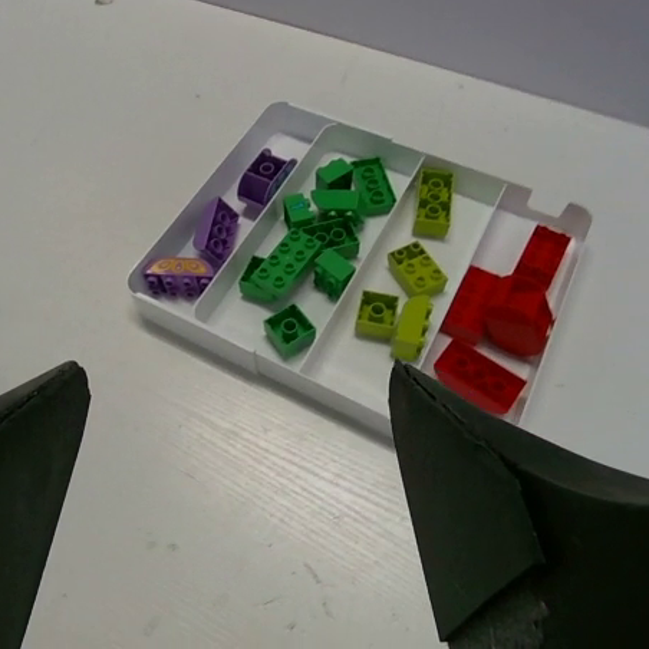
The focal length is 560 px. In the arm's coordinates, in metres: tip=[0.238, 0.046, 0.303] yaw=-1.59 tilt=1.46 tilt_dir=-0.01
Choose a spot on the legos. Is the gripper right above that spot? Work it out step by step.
Legos: pixel (305, 247)
Where the gripper would land: (290, 560)
Offset right in the image ≈ 0.019 m
Offset up in the image ≈ 0.247 m
Image right, in the arm's axes = (cos(yaw), sin(yaw)) = (cos(-1.59), sin(-1.59)) = (-0.019, -1.000)
Image up, in the arm's axes = (-sin(yaw), cos(yaw)) = (1.000, -0.019)
Move = offset right × image right + offset up × image up = 0.019 × (-0.019, -1.000) + 0.247 × (1.000, -0.019) = (0.247, -0.024) m
New position = tip + move = (0.238, 0.046) + (0.247, -0.024) = (0.485, 0.022) m
Distance to move = √(0.247² + (-0.024)²) = 0.248 m
Lined up (within 0.02 m)? 0.248 ≥ 0.02, so no
